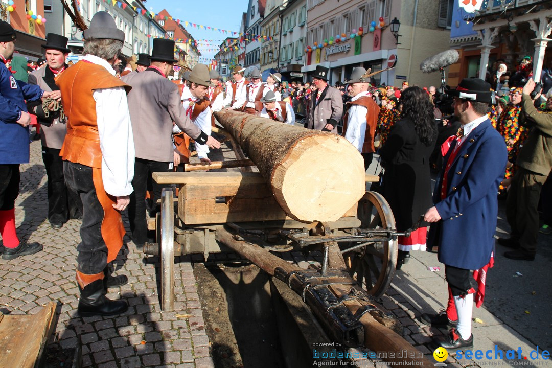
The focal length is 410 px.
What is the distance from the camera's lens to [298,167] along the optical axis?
2373 mm

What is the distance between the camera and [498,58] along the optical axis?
50.2 feet

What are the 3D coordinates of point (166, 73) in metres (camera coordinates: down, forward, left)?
(-1.24, 4.66, 1.23)

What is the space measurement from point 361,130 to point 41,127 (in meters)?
3.74

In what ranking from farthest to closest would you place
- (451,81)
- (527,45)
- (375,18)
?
(375,18), (451,81), (527,45)

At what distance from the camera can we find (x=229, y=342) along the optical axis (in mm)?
3439

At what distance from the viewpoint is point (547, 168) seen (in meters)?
4.84

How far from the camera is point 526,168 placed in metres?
4.95

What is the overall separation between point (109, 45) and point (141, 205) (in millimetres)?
1856

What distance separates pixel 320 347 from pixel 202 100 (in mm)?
4334

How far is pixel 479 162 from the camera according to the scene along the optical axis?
2.75 meters

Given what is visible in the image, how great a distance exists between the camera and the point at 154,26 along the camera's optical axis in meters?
52.5

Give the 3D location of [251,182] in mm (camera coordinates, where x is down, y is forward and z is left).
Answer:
(-13, 3062, 183)

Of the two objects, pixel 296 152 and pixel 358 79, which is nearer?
pixel 296 152

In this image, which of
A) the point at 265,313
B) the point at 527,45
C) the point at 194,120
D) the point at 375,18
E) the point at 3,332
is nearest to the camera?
the point at 3,332

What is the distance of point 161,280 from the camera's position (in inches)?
125

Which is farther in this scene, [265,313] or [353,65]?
[353,65]

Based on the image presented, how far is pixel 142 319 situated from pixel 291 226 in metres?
1.31

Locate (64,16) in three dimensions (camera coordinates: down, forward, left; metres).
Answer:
(-10.50, 25.94, 13.25)

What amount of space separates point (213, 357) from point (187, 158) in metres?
3.31

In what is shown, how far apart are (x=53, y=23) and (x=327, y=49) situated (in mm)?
18264

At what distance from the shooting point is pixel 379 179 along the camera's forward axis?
139 inches
